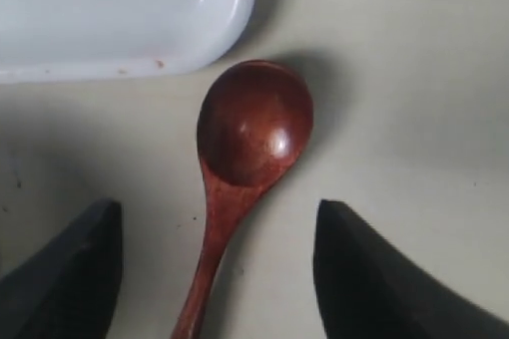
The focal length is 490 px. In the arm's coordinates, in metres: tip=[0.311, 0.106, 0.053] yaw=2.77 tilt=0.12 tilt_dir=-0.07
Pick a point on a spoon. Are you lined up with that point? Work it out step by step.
Spoon: pixel (256, 112)
Going straight down, the gripper lands at: (236, 143)
Error right in the image ≈ 0.005 m
Error up in the image ≈ 0.012 m
Image right, in the arm's axes = (cos(yaw), sin(yaw)) = (cos(2.77), sin(2.77)) = (-0.932, 0.363)
Image up, in the arm's axes = (-sin(yaw), cos(yaw)) = (-0.363, -0.932)
Move = error right × image right + error up × image up = 0.005 × (-0.932, 0.363) + 0.012 × (-0.363, -0.932) = (-0.009, -0.009) m
New position = tip + move = (0.311, 0.106) + (-0.009, -0.009) = (0.302, 0.097) m
Length of the move = √((-0.009)² + (-0.009)²) = 0.013 m
Lined up (within 0.02 m)? 0.013 < 0.02, so yes
